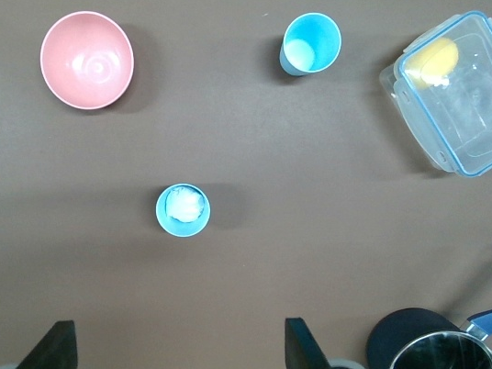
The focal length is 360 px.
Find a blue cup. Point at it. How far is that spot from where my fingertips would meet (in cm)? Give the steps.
Where the fingertips would meet: at (181, 323), depth ≈ 16.4 cm
Blue cup: at (311, 41), depth ≈ 53.4 cm
Ahead = object depth - fingertip depth = 53.4 - 16.4 = 37.0 cm
Right of the fingertips ≈ 17.2 cm
Down from the fingertips ≈ -29.0 cm
Straight-line distance = √(ahead² + right² + down²) = √(37.0² + 17.2² + (-29.0)²) = 50.1 cm
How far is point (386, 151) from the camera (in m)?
0.569
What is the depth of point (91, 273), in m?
0.607
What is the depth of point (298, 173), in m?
0.576
